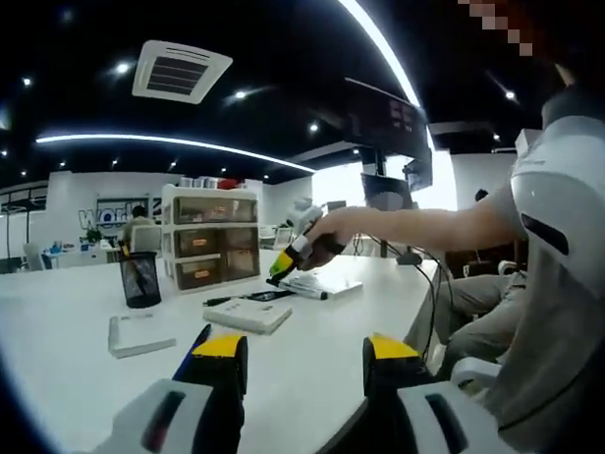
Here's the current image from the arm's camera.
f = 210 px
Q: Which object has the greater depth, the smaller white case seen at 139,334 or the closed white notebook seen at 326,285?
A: The closed white notebook
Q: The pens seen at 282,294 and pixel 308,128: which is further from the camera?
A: Pixel 308,128
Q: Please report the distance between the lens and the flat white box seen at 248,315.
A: 25.9 centimeters
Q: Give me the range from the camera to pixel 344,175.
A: 528.8 centimeters
